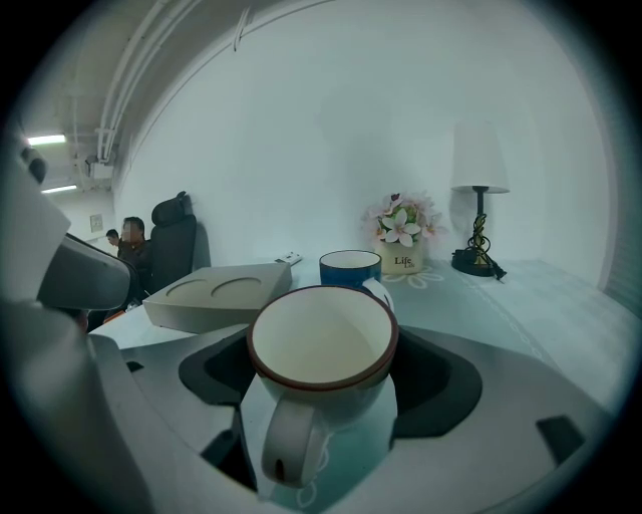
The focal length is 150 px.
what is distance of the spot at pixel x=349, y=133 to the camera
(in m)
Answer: Somewhere near 0.389 m.
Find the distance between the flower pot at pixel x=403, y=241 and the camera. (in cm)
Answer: 26.2 cm from the camera.
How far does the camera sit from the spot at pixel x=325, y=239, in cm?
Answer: 50.6 cm from the camera.
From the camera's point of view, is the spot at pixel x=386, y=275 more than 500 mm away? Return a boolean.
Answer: false
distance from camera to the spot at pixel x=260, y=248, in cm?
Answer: Roughly 59.9 cm.
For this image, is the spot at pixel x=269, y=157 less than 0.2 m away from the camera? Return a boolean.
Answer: false
